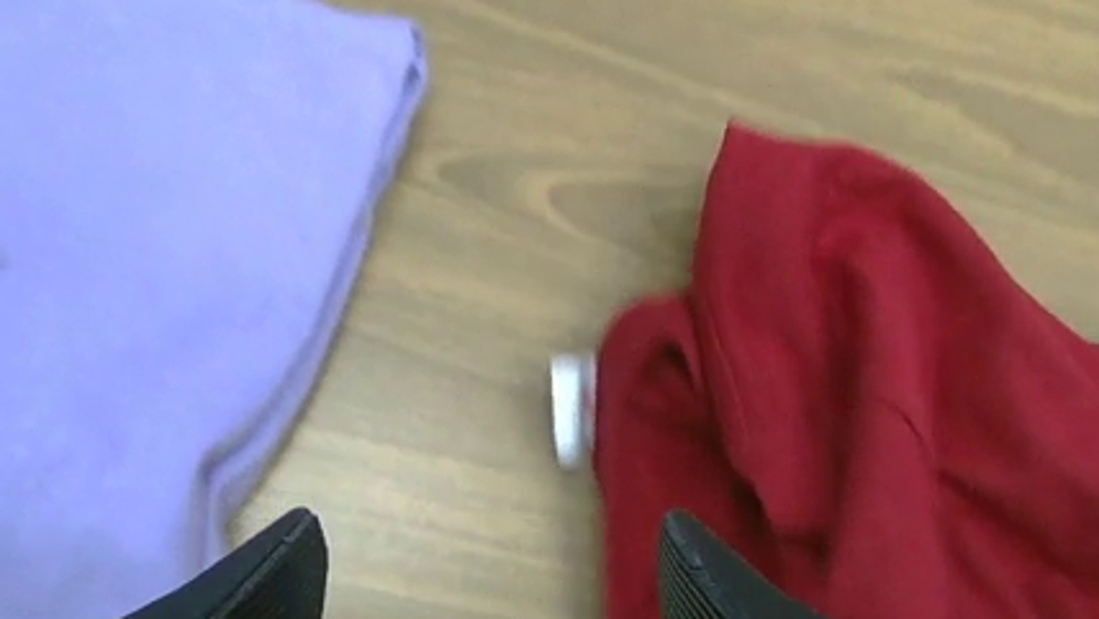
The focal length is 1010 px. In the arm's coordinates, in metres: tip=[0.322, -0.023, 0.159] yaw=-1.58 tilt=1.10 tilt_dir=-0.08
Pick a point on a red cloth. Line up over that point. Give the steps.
Red cloth: pixel (1082, 530)
Where the gripper would land: (433, 583)
Gap right in the picture ≈ 0.189 m
Gap up in the picture ≈ 0.015 m
Picture right, in the arm's axes = (cos(yaw), sin(yaw)) = (cos(-1.58), sin(-1.58)) = (-0.009, -1.000)
Picture up, in the arm's axes = (-sin(yaw), cos(yaw)) = (1.000, -0.009)
Move = gap right × picture right + gap up × picture up = 0.189 × (-0.009, -1.000) + 0.015 × (1.000, -0.009) = (0.013, -0.189) m
New position = tip + move = (0.322, -0.023) + (0.013, -0.189) = (0.335, -0.212) m
Distance to move = √(0.013² + (-0.189)²) = 0.189 m
Lined up before moving (within 0.02 m)? 0.189 ≥ 0.02, so no
